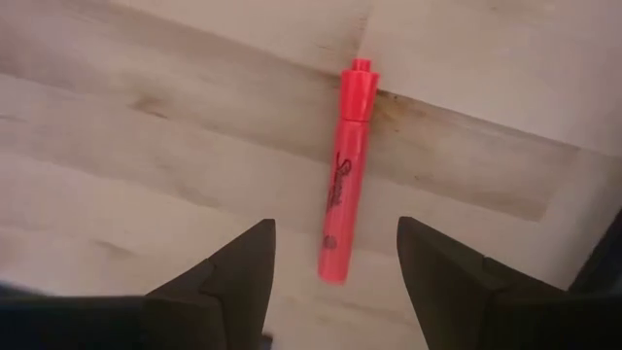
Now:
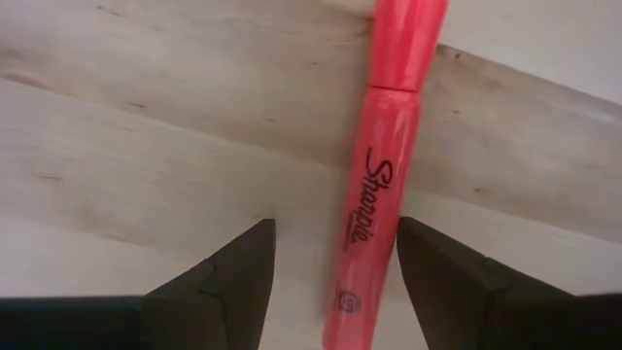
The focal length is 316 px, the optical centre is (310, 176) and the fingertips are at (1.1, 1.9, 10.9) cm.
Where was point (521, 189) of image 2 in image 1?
[445, 177]
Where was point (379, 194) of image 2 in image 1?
[343, 178]
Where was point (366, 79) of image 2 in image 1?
[339, 111]
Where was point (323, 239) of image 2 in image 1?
[313, 204]
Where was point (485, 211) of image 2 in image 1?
[421, 191]
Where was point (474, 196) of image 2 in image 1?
[414, 181]
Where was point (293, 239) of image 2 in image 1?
[294, 203]
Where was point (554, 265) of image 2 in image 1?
[474, 230]
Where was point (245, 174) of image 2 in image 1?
[266, 163]
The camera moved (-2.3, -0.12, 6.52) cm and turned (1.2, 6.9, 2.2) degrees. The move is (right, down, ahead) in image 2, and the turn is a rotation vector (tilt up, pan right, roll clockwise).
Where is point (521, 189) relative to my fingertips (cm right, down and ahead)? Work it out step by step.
Match in image 1: (445, 177)
Lens distortion: small
With the camera's turn undone = (445, 177) rotated by (-1.2, -6.9, -2.2) degrees = (402, 179)
Parallax in x = 402 - 521 = -119 px
Pixels from centre = 402 - 310 = 92 px
Depth = (focal length * move right - pixels from centre * move ahead) / parallax = (316 * (-2.3) - 92 * 6.52) / (-119) = (-726.8 - 599.84) / (-119) = -1326.64 / (-119) = 11.1 cm
Right of the camera = (x - centre x) * depth / focal length = (521 - 310) * 11.1 / 316 = 7.4 cm
Down from the camera = (y - centre y) * depth / focal length = (189 - 176) * 11.1 / 316 = 0.5 cm
Offset = (right, down, depth) - fingertips = (7.4, 0.5, 11.1) - (1.1, 1.9, 10.9) = (6.3, -1.4, 0.2) cm
Would the fingertips close on that exact spot? no
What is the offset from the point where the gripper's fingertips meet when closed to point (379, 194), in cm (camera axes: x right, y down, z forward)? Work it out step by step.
Match in image 1: (343, 178)
Lens distortion: small
With the camera's turn undone = (343, 178) rotated by (-1.2, -6.9, -2.2) degrees = (305, 184)
Parallax in x = 305 - 379 = -74 px
Pixels from centre = 305 - 310 = -5 px
Depth = (focal length * move right - pixels from centre * move ahead) / parallax = (316 * (-2.3) - (-5) * 6.52) / (-74) = (-726.8 - (-32.6)) / (-74) = -694.2 / (-74) = 9.4 cm
Right of the camera = (x - centre x) * depth / focal length = (379 - 310) * 9.4 / 316 = 2.1 cm
Down from the camera = (y - centre y) * depth / focal length = (194 - 176) * 9.4 / 316 = 0.5 cm
Offset = (right, down, depth) - fingertips = (2.1, 0.5, 9.4) - (1.1, 1.9, 10.9) = (1.0, -1.4, -1.5) cm
Would the fingertips close on that exact spot? maybe
